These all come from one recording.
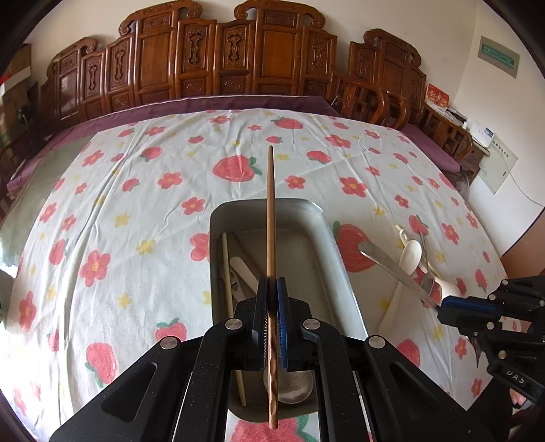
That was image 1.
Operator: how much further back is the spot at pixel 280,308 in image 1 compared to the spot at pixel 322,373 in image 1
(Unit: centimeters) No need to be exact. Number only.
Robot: 4
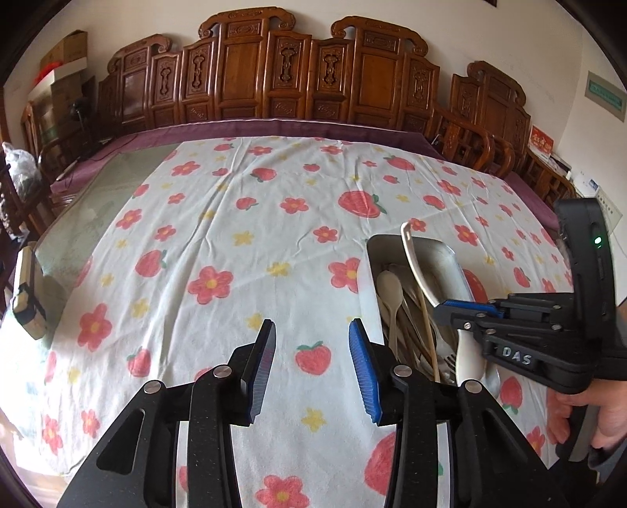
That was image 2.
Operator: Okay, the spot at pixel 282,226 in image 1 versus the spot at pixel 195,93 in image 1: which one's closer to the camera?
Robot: spot at pixel 282,226 in image 1
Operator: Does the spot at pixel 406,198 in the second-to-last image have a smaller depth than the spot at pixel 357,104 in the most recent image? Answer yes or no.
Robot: Yes
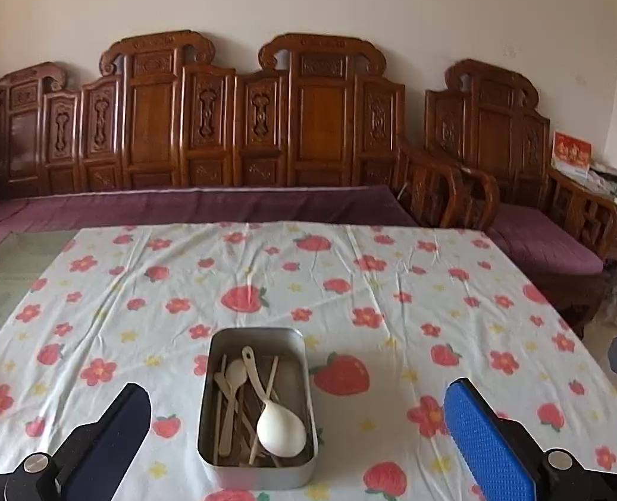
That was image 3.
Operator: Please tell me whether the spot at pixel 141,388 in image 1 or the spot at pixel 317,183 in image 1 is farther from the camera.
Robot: spot at pixel 317,183 in image 1
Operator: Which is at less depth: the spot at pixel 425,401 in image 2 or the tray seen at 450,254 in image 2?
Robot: spot at pixel 425,401 in image 2
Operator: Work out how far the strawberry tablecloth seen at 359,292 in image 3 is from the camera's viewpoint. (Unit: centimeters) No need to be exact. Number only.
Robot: 66
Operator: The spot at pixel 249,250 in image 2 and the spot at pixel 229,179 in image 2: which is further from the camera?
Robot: spot at pixel 229,179 in image 2
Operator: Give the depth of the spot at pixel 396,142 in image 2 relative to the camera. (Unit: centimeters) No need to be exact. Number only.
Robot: 96
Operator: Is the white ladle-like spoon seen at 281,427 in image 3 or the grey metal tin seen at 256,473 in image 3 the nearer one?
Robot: grey metal tin
